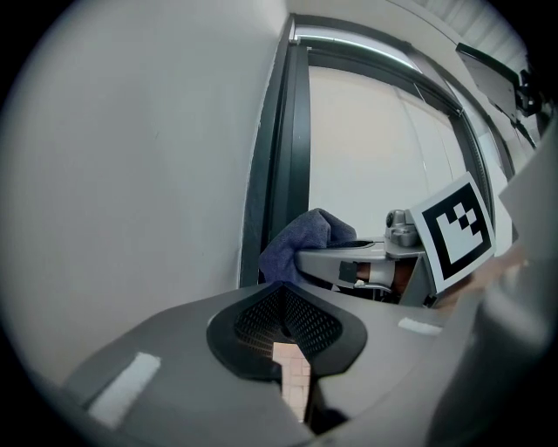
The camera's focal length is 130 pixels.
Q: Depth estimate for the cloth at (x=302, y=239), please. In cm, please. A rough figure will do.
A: Around 15 centimetres
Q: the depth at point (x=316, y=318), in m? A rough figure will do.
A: Around 0.07 metres
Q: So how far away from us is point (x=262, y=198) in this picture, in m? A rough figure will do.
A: Around 0.20 metres
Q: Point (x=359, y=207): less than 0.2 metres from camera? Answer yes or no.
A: No
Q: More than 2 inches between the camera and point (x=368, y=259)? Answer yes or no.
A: Yes
